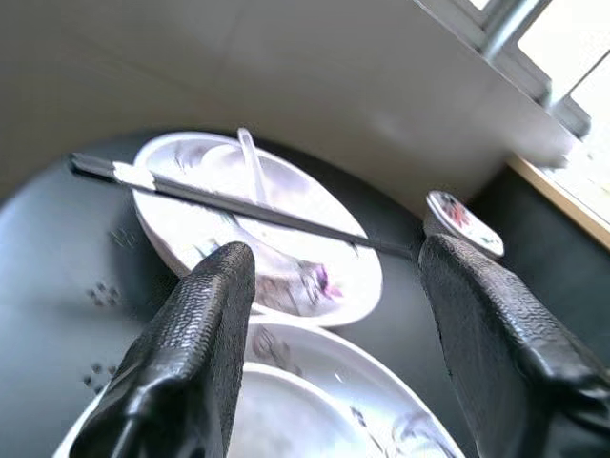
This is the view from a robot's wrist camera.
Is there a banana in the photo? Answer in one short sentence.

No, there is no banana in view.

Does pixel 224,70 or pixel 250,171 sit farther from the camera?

Pixel 224,70.

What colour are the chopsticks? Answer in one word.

Black

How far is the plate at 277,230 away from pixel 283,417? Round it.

5 inches.

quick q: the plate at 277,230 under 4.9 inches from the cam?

No.

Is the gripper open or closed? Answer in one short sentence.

The gripper is open.

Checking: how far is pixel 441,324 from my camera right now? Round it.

4 inches.

